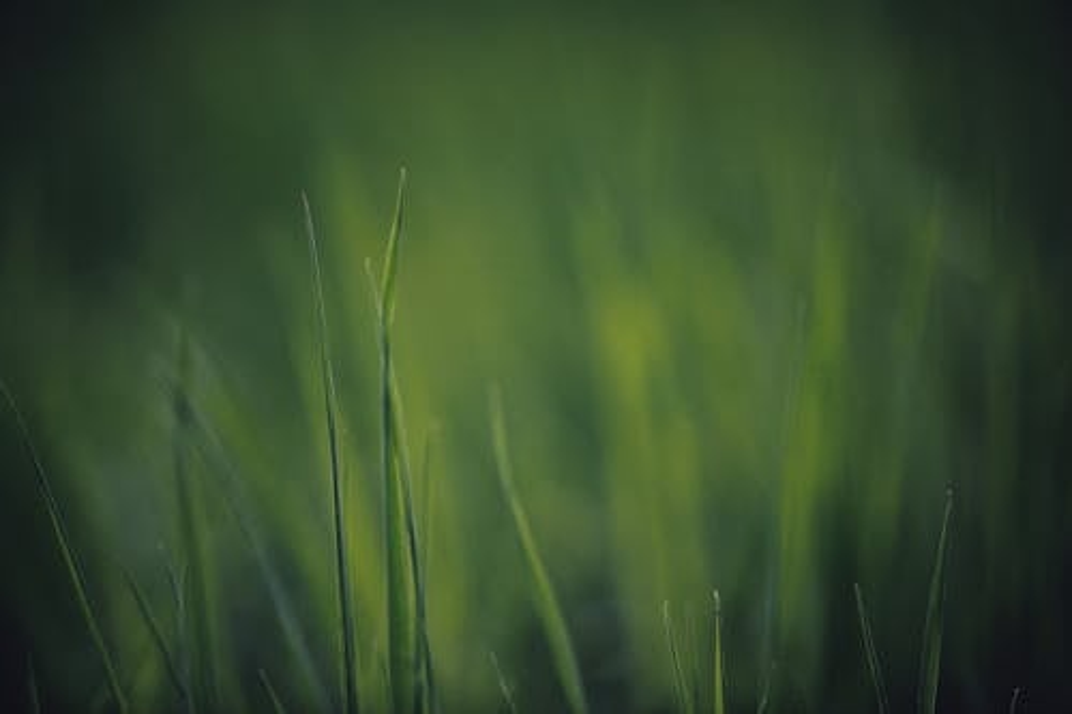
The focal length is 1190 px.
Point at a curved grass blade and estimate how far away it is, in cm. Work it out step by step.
Location: (194, 537)
Opposite edges: (181, 326), (206, 708)
Apparent size = sqrt((206 - 181)^2 + (708 - 326)^2) = 383 px
Actual size ≈ 8.0 cm
Distance = focal length * actual size / apparent size = 1190 * 8.0 / 383 = 24.9 cm
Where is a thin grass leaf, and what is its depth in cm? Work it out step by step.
Location: (260, 556)
Opposite edges: (191, 404), (326, 710)
Apparent size = sqrt((326 - 191)^2 + (710 - 404)^2) = 334 px
Actual size ≈ 6.9 cm
Distance = focal length * actual size / apparent size = 1190 * 6.9 / 334 = 24.6 cm
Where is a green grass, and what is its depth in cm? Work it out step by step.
Location: (159, 640)
Opposite edges: (127, 573), (187, 702)
Apparent size = sqrt((187 - 127)^2 + (702 - 573)^2) = 142 px
Actual size ≈ 2.8 cm
Distance = focal length * actual size / apparent size = 1190 * 2.8 / 142 = 23.5 cm
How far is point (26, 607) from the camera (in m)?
0.313
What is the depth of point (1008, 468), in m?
0.281
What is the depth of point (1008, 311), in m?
0.310
